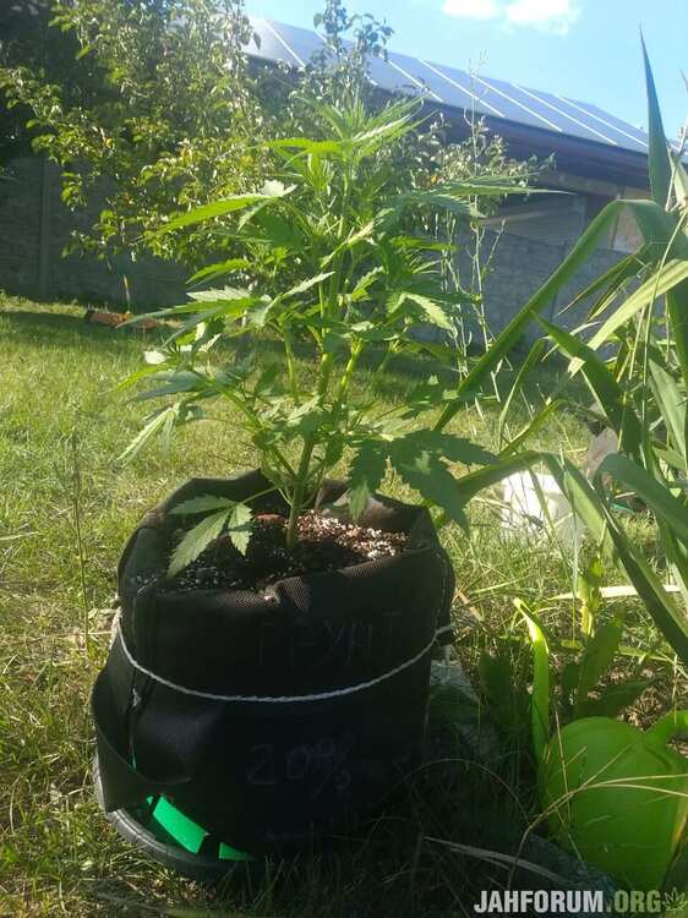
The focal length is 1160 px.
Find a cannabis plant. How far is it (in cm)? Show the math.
Position in the image: (328, 310)
Opposite edges: (244, 545), (361, 104)
Apparent size = sqrt((361 - 244)**2 + (545 - 104)**2) = 456 px
Real size ~ 39.8 cm
Depth = focal length * real size / apparent size = 1160 * 39.8 / 456 = 101.2 cm
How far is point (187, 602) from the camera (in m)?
0.959
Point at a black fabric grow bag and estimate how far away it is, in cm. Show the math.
Position in the image: (272, 682)
Opposite edges: (99, 774), (452, 583)
Apparent size = sqrt((452 - 99)**2 + (774 - 583)**2) = 401 px
Real size ~ 34.0 cm
Depth = focal length * real size / apparent size = 1160 * 34.0 / 401 = 98.4 cm
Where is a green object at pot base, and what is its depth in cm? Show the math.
Position in the image: (189, 830)
Opposite edges: (148, 801), (250, 859)
Apparent size = sqrt((250 - 148)**2 + (859 - 801)**2) = 117 px
Real size ~ 10.4 cm
Depth = focal length * real size / apparent size = 1160 * 10.4 / 117 = 103.1 cm
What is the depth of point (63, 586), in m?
1.450
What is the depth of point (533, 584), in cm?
148.5
